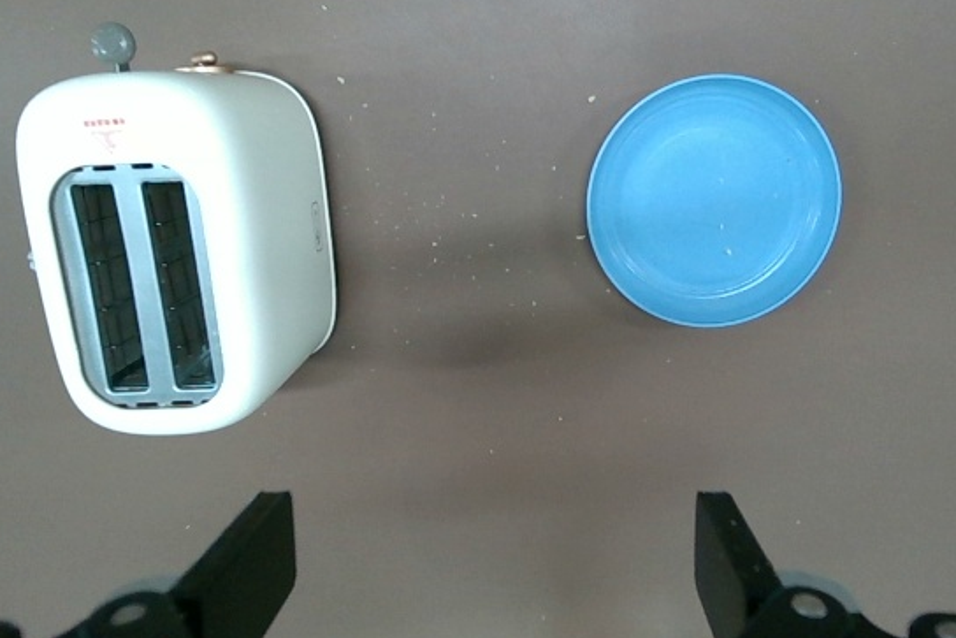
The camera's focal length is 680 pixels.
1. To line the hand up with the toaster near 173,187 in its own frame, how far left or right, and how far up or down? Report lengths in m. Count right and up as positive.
-0.216, 0.077
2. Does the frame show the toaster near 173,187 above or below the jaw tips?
above
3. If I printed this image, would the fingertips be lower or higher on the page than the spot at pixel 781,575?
higher
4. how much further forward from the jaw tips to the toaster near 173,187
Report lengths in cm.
26.1
